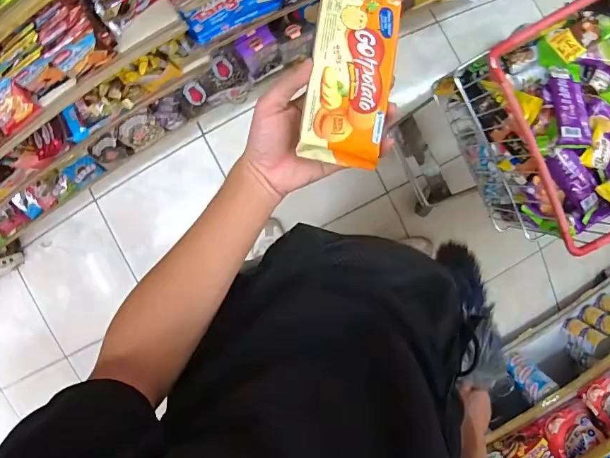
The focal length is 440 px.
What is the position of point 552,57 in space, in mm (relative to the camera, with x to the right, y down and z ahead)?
(394, -272, 575)

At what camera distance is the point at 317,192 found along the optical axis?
1.195 m

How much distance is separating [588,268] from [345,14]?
53.00 inches

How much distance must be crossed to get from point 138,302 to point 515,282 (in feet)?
4.214

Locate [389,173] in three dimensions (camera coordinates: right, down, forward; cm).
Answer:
(24.0, -15.7, 121.5)

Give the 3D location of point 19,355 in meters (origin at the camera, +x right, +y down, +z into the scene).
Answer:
(-0.989, 0.439, 1.239)

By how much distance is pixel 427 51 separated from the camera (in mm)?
1170

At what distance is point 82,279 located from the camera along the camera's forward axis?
1.234 metres

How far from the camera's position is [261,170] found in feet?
1.243

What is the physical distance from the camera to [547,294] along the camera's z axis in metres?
1.270

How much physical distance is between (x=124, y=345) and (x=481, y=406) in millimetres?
510

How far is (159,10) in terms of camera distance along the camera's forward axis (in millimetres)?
582

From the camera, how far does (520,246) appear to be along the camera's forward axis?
1.268 metres

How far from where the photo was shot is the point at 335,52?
13.27 inches

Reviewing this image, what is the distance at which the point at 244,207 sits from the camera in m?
0.379
